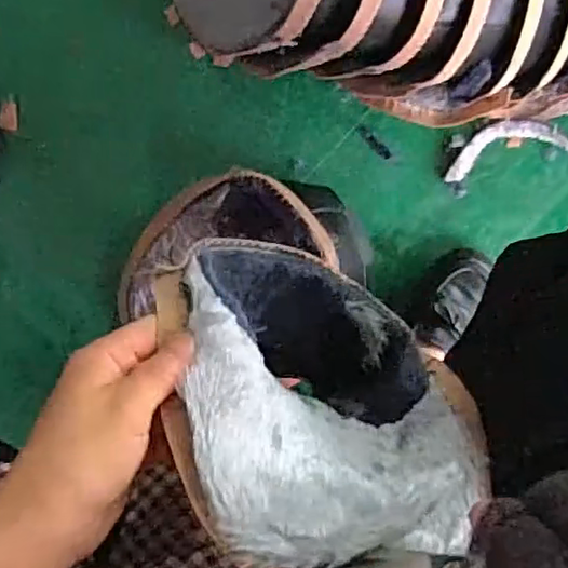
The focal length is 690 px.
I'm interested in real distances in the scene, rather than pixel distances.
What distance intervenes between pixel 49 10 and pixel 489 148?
0.45m

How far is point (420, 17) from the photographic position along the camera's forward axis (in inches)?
21.97

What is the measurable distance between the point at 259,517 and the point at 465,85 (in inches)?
18.70

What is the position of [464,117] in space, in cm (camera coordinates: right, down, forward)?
(16.9, -15.6, 64.2)

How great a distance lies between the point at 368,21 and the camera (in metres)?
0.56

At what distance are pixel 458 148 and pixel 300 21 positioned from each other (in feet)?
0.74

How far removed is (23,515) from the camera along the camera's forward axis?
0.26 metres

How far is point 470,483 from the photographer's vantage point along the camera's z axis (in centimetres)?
33.9

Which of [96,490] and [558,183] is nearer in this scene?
[96,490]

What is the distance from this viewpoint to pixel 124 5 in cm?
67.3

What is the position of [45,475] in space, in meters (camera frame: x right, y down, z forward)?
(-0.089, 0.072, 0.260)

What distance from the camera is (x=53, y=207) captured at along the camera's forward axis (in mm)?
672

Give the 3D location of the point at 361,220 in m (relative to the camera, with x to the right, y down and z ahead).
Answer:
(0.079, -0.064, 0.696)

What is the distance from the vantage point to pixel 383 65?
1.935 ft

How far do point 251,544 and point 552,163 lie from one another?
1.895 ft

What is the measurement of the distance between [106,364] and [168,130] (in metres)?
0.44

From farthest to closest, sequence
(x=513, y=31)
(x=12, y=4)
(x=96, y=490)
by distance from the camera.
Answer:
(x=12, y=4) > (x=513, y=31) > (x=96, y=490)

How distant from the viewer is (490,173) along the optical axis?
0.71 m

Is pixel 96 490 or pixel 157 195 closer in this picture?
pixel 96 490

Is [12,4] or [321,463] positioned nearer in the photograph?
[321,463]

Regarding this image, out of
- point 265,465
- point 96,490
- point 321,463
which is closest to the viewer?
point 96,490

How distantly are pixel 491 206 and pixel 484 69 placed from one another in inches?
6.37

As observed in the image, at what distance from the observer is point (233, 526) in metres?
0.26
